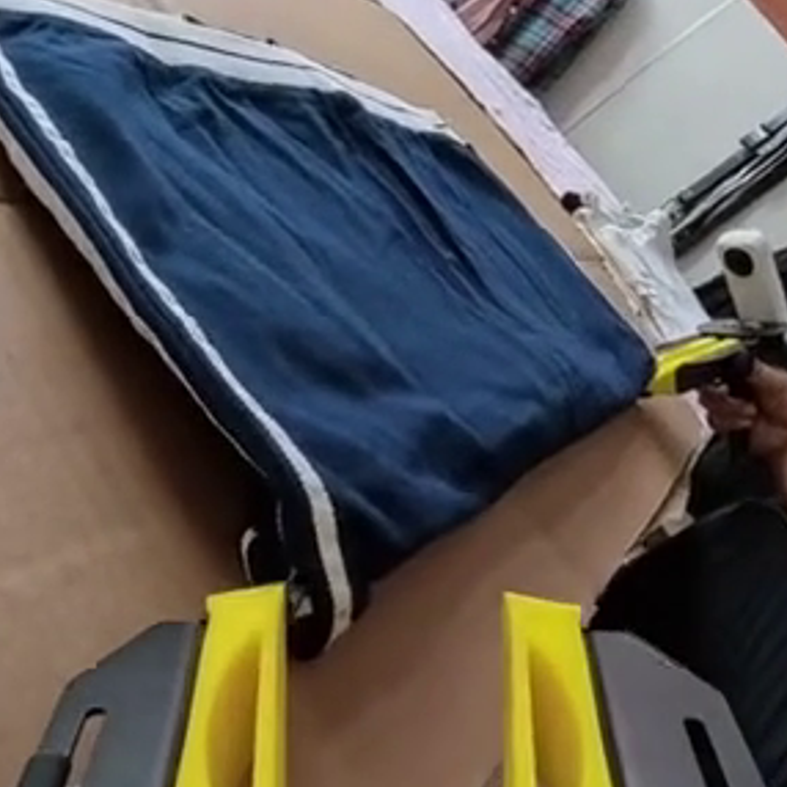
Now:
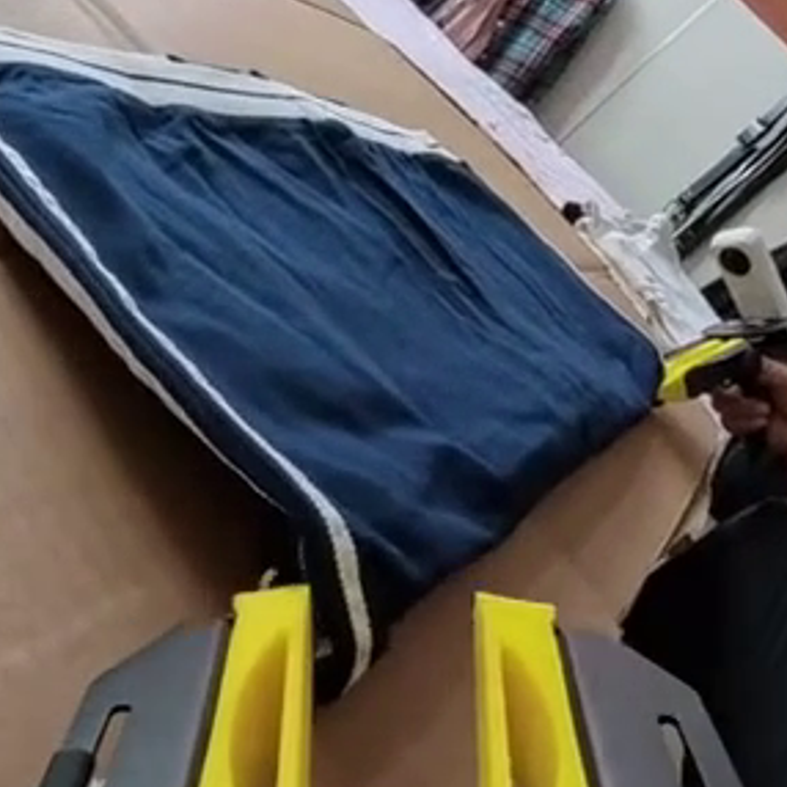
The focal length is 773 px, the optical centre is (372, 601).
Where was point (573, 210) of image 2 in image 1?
[572, 200]
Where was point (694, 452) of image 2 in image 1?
[676, 446]
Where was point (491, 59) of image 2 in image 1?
[501, 44]
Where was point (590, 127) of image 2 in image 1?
[595, 119]
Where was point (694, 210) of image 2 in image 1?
[693, 209]
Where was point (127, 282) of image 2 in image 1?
[137, 235]
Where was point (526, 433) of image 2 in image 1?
[514, 409]
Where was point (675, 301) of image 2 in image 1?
[666, 297]
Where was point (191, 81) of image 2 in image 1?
[206, 43]
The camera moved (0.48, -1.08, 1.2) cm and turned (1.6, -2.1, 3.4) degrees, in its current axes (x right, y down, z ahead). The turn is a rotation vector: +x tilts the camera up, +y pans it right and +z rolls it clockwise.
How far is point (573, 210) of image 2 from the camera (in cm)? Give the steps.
Same point in image 1: (572, 200)
Lens distortion: too large to triangulate
Estimated depth ~ 143.7 cm
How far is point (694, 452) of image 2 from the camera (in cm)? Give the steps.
Same point in image 1: (676, 446)
Lens distortion: too large to triangulate
Estimated depth ~ 100.5 cm
